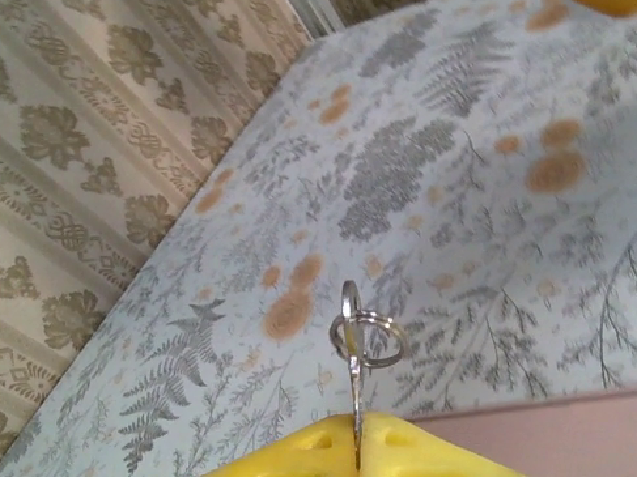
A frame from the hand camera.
Find the distance between the surface at [531, 132] and the camera. Answer in a sentence. It's roughly 14.9 inches from the lens.
Judge whether the surface at [115, 67] lies more than 10 inches away from the camera. Yes
Estimate the camera's range to the surface at [251, 254]. Answer in a sentence. I'd say 19.2 inches.
Compute the norm of the vector from the surface at [187, 41] to the surface at [115, 67]. Tell me briefly. Best guess: 4.3 inches.
Find the depth of the surface at [603, 238]. Tell me briefly. About 11.1 inches.
Would you say the surface at [187, 41] lies more than 41 inches from where the camera is? No
camera to the surface at [128, 186] distance pls
Tell me briefly. Somewhere near 23.9 inches.
